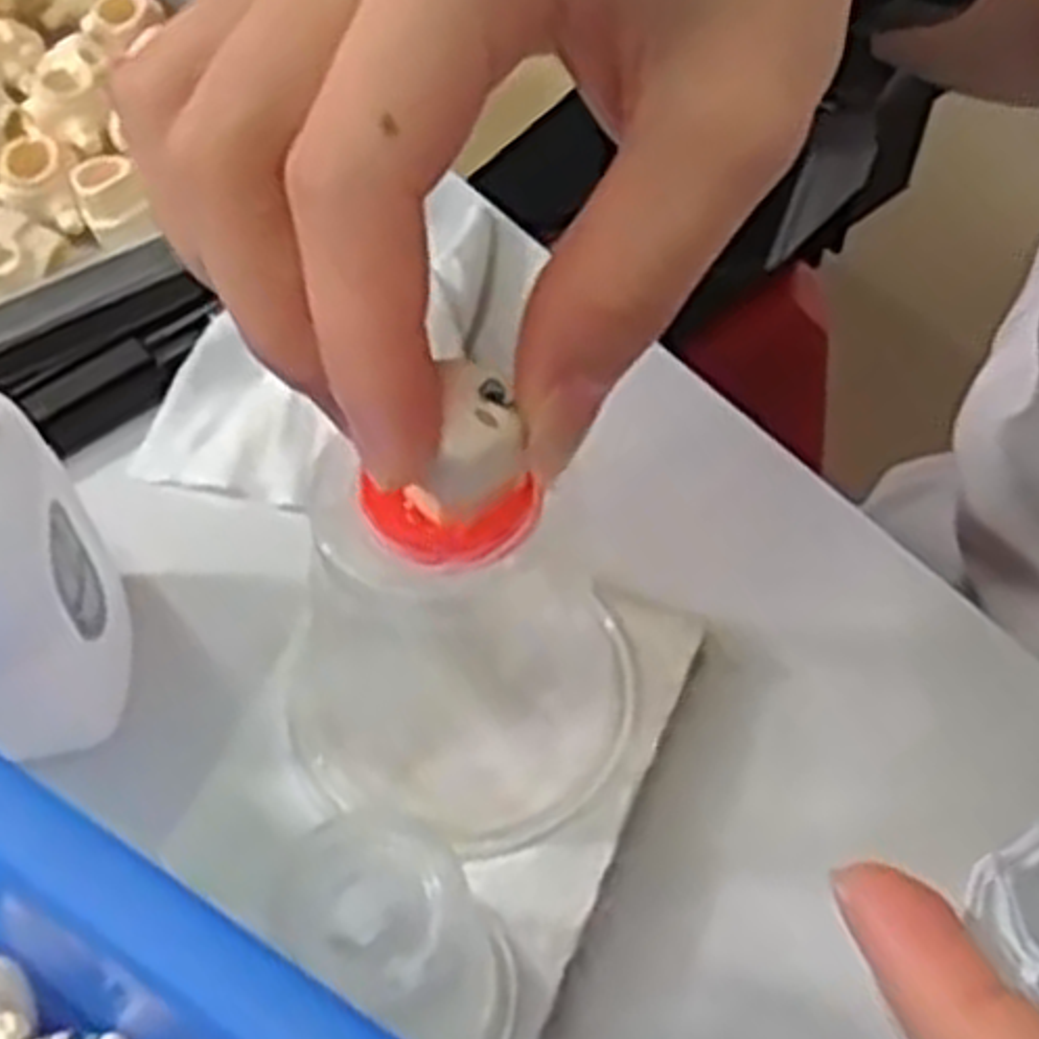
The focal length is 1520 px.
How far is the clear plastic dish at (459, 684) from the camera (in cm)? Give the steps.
Edge pixels: (288, 703), (633, 703)
Real span ~ 6.1 cm
Apparent span = 633 - 288 = 345 px
Distance = focal length * real span / apparent span = 1520 * 6.1 / 345 = 26.9 cm
